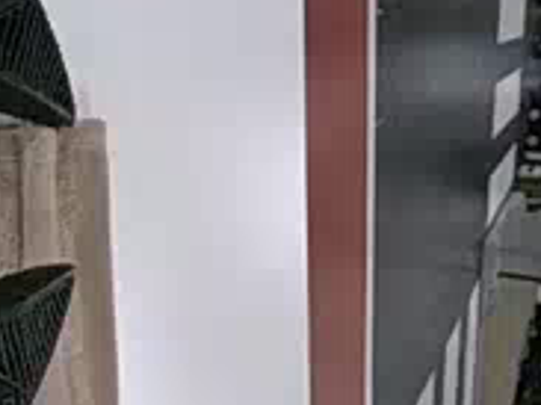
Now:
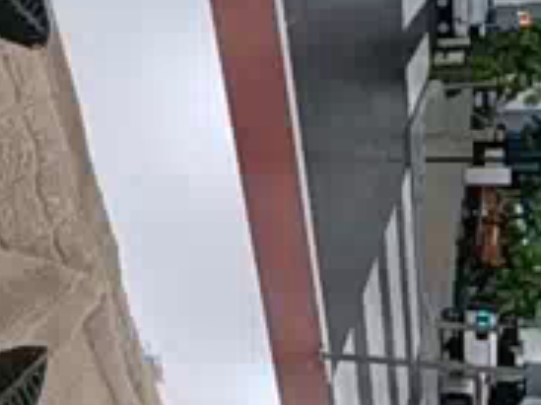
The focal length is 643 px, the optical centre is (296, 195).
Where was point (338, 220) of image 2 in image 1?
[399, 325]
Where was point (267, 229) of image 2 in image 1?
[325, 327]
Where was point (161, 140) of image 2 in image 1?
[221, 314]
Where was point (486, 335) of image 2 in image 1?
out of view
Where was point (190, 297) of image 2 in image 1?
out of view
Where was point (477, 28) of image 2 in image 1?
out of view
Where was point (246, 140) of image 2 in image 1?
[318, 234]
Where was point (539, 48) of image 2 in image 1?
out of view
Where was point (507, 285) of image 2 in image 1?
out of view
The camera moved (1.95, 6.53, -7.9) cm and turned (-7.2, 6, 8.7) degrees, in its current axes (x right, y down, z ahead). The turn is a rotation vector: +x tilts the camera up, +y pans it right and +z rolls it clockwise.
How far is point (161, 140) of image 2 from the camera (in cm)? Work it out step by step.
Match in image 1: (221, 314)
Lens distortion: small
With the camera's turn undone = (221, 314) rotated by (7.2, -6, -8.7) degrees = (167, 248)
Parallax in y = 248 − 140 = 108 px
Pixels from centre = 248 − 195 = 53 px
Depth = (focal length × move down − pixels from centre × move ahead) / parallax = (643 × 6.53 − 53 × (-7.9)) / 108 = (4198.79 − (-418.7)) / 108 = 4617.49 / 108 = 42.8 cm
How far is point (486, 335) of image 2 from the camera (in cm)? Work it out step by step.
Match in image 1: out of view, so can't triangulate
Depth by eye ≈ 806.3 cm
